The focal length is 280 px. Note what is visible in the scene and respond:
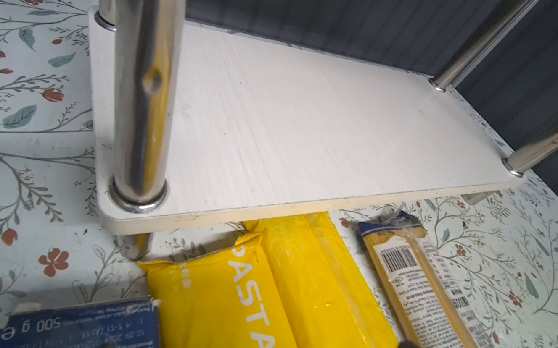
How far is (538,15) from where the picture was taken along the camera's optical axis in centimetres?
67.9

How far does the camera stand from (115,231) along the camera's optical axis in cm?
14.2

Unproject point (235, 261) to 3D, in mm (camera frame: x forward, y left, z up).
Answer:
(187, 30, -56)

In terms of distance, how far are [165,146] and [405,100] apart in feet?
1.118

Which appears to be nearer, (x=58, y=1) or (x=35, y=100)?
(x=35, y=100)

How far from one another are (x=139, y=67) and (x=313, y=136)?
0.574 ft

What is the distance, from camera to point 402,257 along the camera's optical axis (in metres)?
0.264

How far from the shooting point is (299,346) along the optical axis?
180 millimetres

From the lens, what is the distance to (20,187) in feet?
0.592

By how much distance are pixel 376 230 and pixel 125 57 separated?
252mm

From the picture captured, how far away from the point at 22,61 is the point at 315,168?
0.278 metres

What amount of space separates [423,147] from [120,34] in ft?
1.032

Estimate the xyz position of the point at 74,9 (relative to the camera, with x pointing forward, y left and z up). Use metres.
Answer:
(0.319, 0.237, 0.177)

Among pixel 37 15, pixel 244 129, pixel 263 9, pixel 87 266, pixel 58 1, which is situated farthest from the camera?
pixel 263 9

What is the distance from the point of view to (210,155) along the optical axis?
0.186 metres

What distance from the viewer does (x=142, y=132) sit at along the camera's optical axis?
4.40 inches

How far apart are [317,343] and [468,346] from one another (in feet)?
0.427

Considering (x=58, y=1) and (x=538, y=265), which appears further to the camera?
(x=538, y=265)

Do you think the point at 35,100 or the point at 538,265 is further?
the point at 538,265

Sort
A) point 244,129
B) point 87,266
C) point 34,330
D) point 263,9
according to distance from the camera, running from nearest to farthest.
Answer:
point 34,330, point 87,266, point 244,129, point 263,9

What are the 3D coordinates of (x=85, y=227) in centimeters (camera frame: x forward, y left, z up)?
(18.4, 13.5, -3.5)

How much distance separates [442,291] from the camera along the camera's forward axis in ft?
0.837

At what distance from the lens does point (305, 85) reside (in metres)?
0.297
